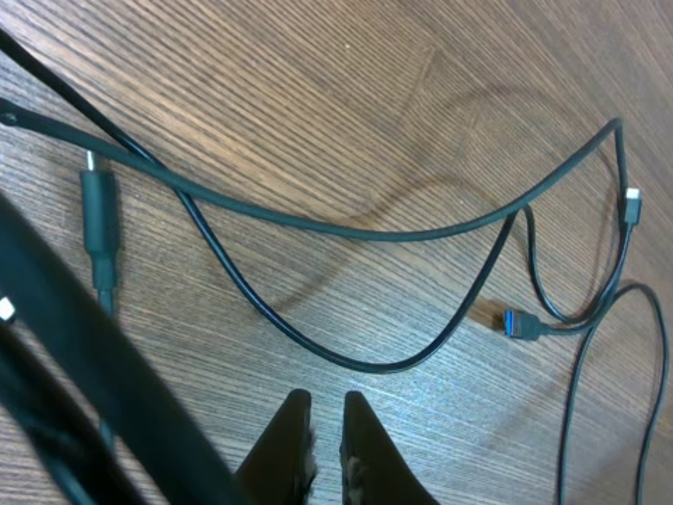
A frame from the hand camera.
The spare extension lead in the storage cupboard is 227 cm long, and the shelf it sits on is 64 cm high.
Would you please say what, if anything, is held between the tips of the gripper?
Nothing is held between the gripper's tips.
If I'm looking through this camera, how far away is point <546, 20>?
Roughly 24.2 centimeters.
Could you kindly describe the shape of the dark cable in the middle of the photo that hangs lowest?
A wide U-shaped curve
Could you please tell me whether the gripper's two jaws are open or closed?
The gripper's two jaws are slightly open, with a gap between their tips.
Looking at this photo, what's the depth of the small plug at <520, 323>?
23.8 centimeters.
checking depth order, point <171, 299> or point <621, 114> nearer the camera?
Point <171, 299>, I think.
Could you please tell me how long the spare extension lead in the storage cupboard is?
The spare extension lead is 227 cm long.
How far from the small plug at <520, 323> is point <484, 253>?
4.4 centimeters or so.
